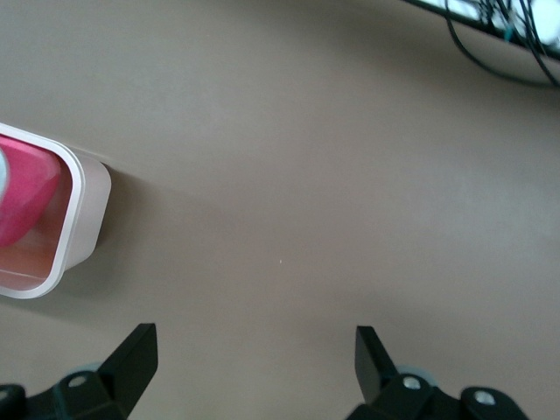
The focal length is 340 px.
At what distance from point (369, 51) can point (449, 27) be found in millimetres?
141

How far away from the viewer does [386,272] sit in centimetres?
62.6

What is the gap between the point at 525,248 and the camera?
0.619 metres

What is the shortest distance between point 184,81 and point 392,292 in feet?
1.766

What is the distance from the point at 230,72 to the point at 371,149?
0.285 m

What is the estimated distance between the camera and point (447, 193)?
2.007 ft

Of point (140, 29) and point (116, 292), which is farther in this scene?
point (116, 292)

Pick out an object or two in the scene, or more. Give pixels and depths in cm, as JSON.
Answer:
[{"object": "box", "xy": [74, 219], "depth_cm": 47.3}, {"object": "toy", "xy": [22, 197], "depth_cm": 47.1}]

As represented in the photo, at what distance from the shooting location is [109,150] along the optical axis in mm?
609

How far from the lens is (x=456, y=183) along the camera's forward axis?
0.610 meters

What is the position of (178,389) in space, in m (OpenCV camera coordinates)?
(-0.201, 0.346, 0.652)

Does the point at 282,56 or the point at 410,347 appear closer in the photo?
the point at 282,56

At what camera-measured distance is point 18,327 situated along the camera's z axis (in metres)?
0.642

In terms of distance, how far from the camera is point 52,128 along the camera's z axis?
1.985 ft

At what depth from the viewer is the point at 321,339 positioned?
0.639 meters

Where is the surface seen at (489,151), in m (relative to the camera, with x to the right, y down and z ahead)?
(0.373, -0.107, 0.604)

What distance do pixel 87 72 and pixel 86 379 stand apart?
641 mm
